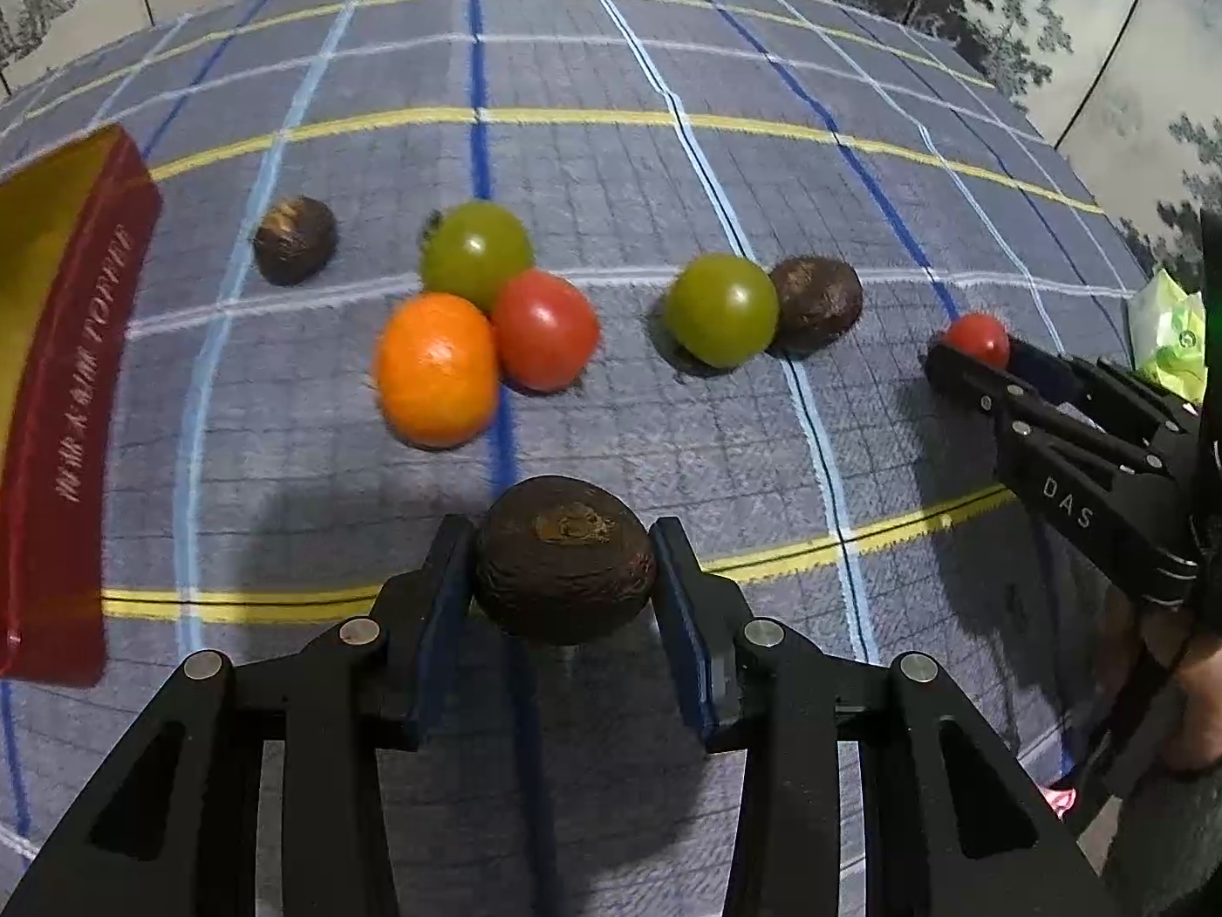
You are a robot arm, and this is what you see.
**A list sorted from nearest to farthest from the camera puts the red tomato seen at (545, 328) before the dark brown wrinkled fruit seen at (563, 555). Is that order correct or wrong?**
wrong

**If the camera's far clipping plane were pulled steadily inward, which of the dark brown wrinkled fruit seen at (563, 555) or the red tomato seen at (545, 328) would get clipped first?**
the red tomato

